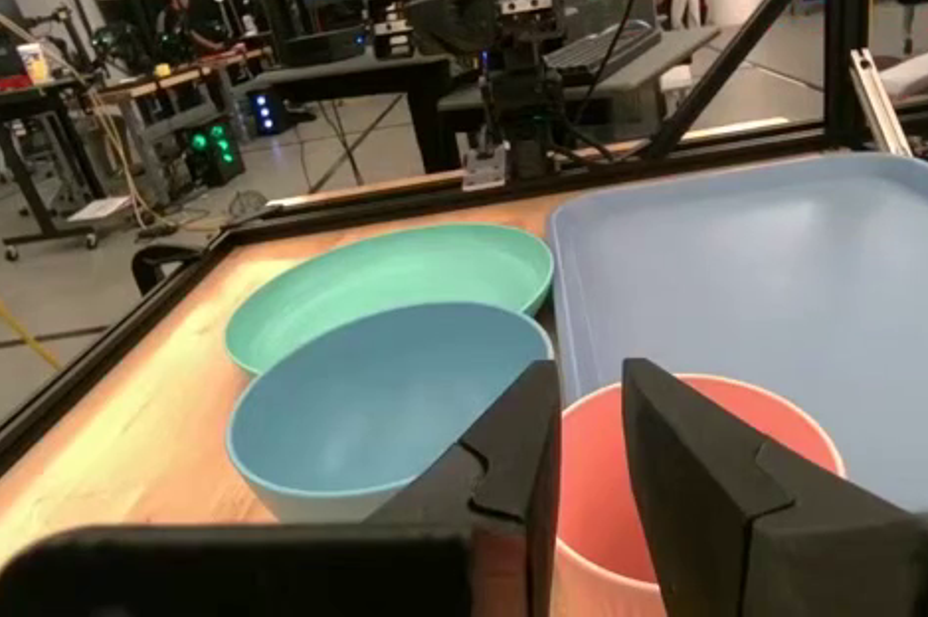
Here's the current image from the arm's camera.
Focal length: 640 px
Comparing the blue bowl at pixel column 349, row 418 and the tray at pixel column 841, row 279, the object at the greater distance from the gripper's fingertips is the tray.
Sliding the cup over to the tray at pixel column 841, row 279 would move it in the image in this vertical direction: up.
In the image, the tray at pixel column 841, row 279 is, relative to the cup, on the right.
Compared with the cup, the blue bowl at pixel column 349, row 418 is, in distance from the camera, farther.
